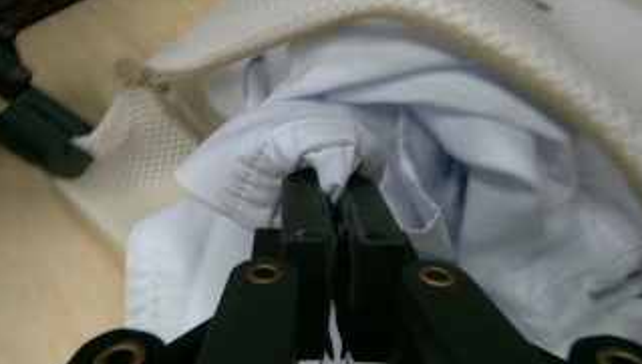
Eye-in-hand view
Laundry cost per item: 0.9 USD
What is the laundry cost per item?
0.9 USD
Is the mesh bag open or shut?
The mesh bag is open.
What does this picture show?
A black gripper is pinching a pale fabric garment that lies partly inside an unzipped off-white mesh bag on a light wood-look surface.
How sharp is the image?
Slightly soft and grainy.
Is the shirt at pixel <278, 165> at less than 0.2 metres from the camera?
Yes.
